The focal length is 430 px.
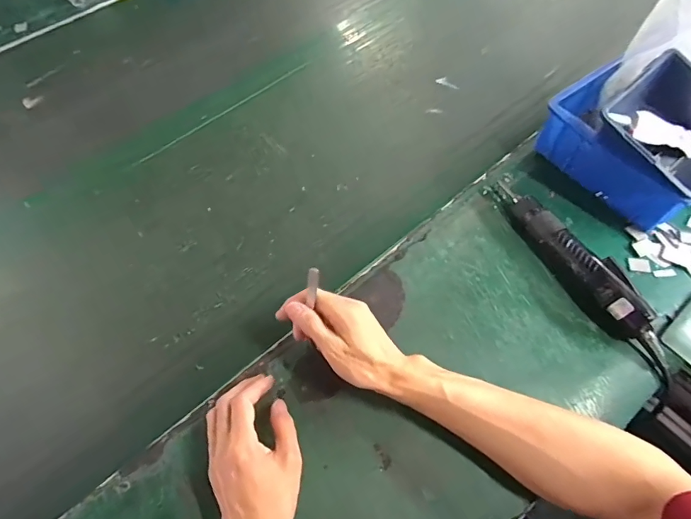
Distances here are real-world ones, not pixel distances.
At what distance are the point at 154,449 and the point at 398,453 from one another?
0.802 ft

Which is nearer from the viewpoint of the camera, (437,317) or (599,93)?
(437,317)

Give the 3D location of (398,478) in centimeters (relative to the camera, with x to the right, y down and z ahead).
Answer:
(5.1, 20.8, 41.1)

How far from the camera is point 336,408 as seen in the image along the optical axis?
44.0cm

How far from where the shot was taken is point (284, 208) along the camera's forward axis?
59.7 centimetres

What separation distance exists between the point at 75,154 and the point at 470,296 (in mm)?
632

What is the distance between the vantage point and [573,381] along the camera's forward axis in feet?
1.48

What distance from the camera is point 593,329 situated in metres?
0.47

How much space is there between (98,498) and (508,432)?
384mm

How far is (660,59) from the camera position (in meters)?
0.48

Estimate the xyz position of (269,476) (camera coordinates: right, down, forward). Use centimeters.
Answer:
(-6.4, 18.1, 36.1)

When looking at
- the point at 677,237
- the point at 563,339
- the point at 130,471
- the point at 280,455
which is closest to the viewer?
the point at 280,455

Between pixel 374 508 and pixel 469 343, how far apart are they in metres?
0.19

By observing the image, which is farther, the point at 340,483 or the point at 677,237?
the point at 677,237

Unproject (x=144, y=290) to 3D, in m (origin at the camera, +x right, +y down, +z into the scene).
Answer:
(-0.333, 0.051, 0.718)

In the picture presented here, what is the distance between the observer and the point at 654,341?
0.45 m

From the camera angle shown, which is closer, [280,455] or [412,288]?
[280,455]

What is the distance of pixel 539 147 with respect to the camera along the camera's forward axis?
1.968 feet

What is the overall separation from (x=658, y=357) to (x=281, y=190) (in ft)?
1.59

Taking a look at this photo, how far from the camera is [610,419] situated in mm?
435

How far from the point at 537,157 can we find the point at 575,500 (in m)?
0.42

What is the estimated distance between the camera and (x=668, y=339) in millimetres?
485

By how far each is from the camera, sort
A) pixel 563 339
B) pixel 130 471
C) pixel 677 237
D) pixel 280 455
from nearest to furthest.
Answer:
pixel 280 455 < pixel 130 471 < pixel 563 339 < pixel 677 237
